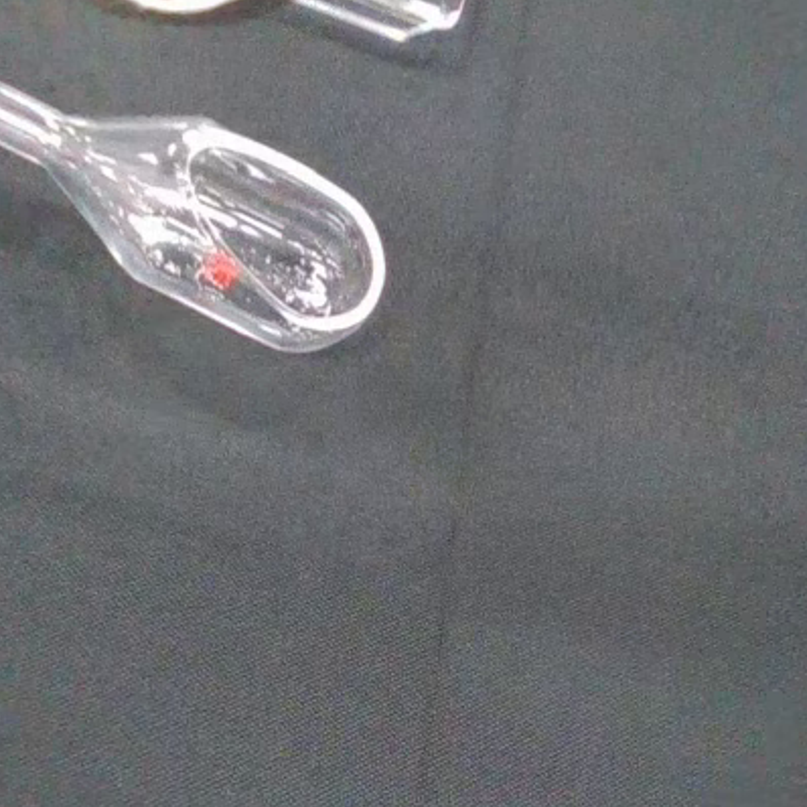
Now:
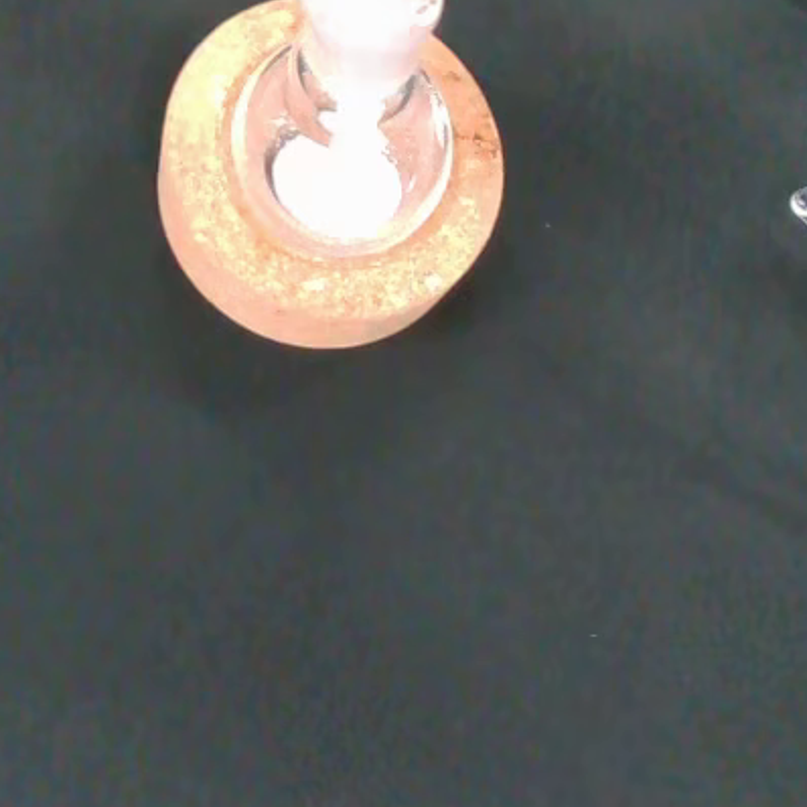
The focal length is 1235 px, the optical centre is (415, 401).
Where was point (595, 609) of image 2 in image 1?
out of view
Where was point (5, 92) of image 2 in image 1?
out of view
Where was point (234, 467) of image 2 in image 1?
out of view
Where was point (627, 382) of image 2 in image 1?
out of view
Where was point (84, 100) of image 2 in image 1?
out of view
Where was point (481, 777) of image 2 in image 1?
out of view
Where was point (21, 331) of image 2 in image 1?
out of view
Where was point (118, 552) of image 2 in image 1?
out of view
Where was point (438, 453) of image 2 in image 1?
out of view
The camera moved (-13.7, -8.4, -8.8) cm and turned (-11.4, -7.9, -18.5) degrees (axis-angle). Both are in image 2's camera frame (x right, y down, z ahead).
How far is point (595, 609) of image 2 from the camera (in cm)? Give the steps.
Same point in image 1: out of view, so can't triangulate
Depth ~ 30.4 cm
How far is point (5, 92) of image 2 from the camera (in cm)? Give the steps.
Same point in image 1: out of view, so can't triangulate
Depth ~ 29.3 cm
